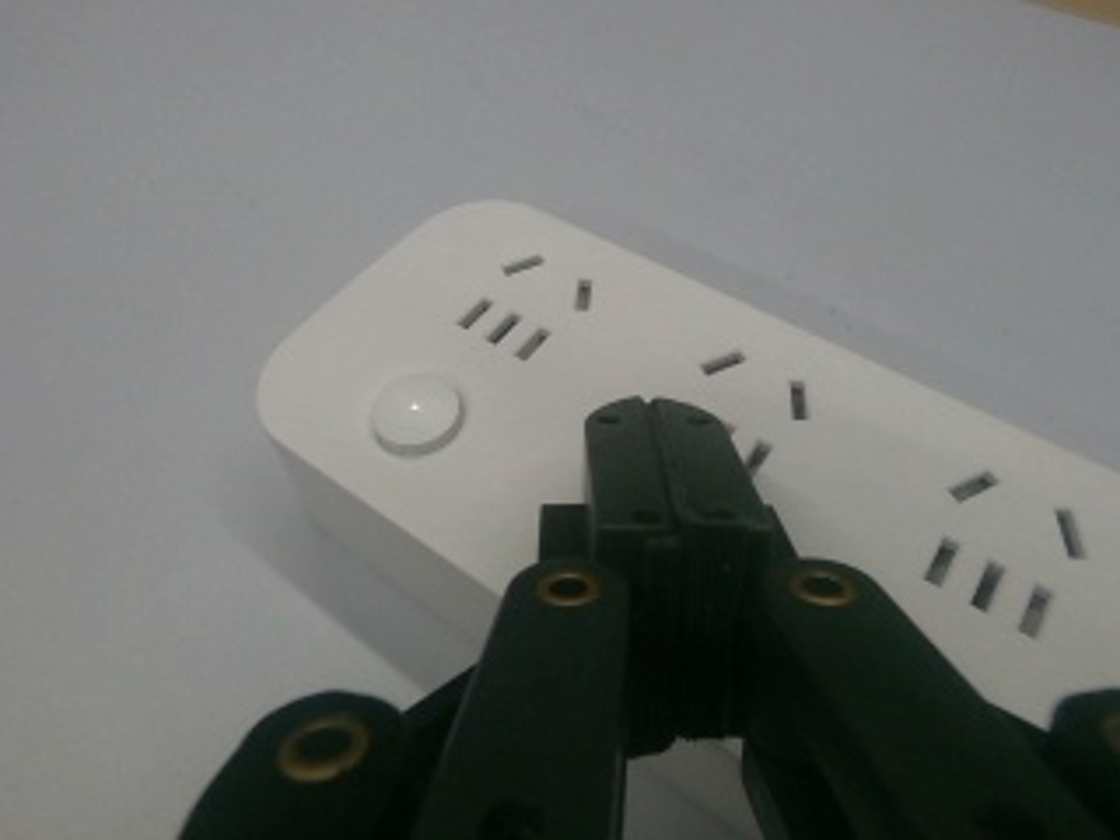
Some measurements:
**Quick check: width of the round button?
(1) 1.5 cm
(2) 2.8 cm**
(1) 1.5 cm

